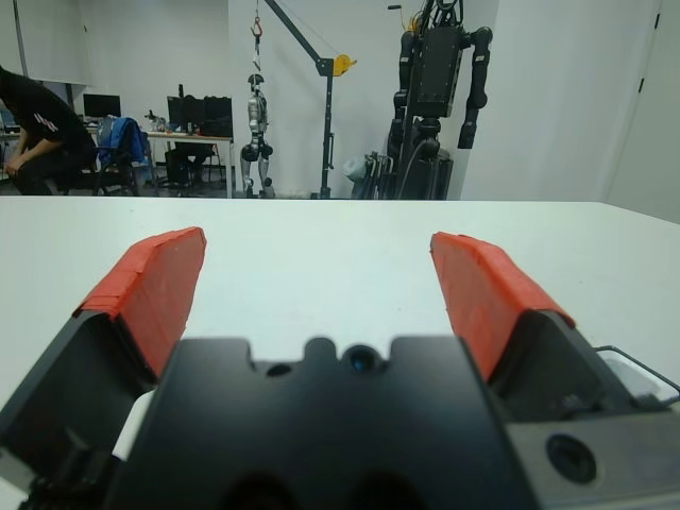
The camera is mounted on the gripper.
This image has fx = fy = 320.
How far away does pixel 520,160 sit from the point where this was shot? Answer: around 8 feet
depth from camera for pixel 36,293 Answer: around 1 foot
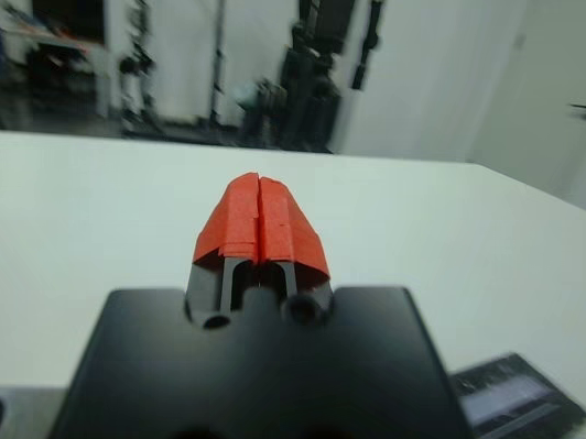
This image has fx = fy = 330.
How far away does pixel 40,201 sit from the point where this was shot? Answer: around 1 foot
depth from camera for pixel 251,94 Answer: around 8 feet
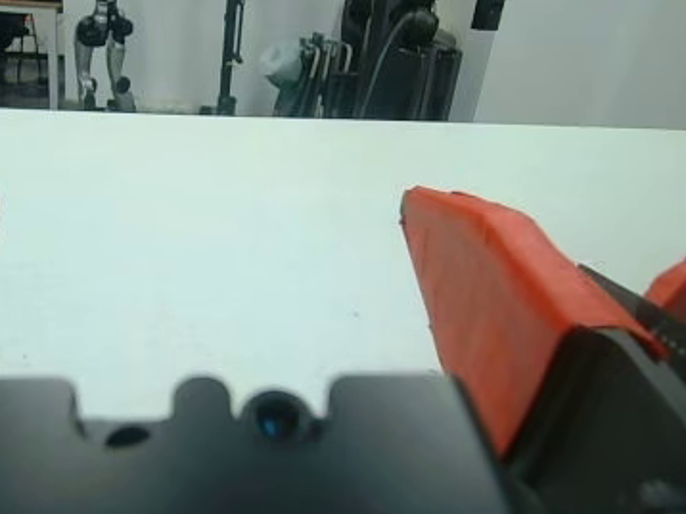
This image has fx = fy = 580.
How far away does pixel 539,81 sit from the point where this was shot? Answer: around 9 feet
